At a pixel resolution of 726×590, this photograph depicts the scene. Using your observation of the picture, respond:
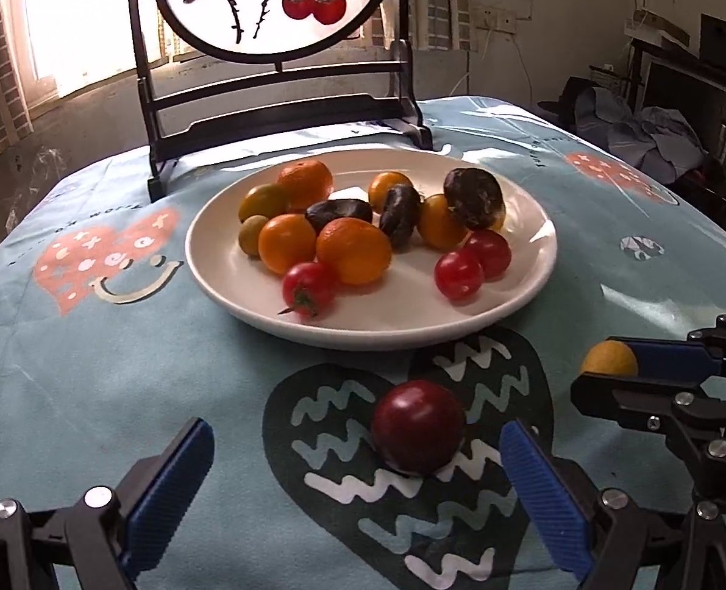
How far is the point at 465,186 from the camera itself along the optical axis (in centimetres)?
21.8

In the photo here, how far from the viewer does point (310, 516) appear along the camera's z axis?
13.2 centimetres

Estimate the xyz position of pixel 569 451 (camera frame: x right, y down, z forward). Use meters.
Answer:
(0.099, 0.073, 0.147)

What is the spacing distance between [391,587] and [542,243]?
8.47 inches

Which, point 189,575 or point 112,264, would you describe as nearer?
point 189,575

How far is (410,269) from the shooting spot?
0.242m

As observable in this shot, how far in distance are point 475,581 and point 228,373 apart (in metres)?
0.153

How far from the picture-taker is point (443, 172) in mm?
334

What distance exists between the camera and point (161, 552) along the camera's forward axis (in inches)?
2.55

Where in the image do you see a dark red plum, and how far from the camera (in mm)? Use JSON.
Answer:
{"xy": [417, 433], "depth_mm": 133}

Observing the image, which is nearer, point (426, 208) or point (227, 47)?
point (426, 208)

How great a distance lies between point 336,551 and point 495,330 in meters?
0.145

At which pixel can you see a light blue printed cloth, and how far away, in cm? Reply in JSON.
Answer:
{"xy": [50, 392], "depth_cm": 16.5}

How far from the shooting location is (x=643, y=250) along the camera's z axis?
259 millimetres

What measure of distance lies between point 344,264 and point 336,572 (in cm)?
15.5

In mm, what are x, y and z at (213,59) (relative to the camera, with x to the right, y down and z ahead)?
(-413, -667, 838)

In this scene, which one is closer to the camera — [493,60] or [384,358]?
[384,358]

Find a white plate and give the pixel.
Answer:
(529, 270)

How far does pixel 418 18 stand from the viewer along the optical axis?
768 millimetres

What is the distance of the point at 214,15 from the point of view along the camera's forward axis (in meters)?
0.346
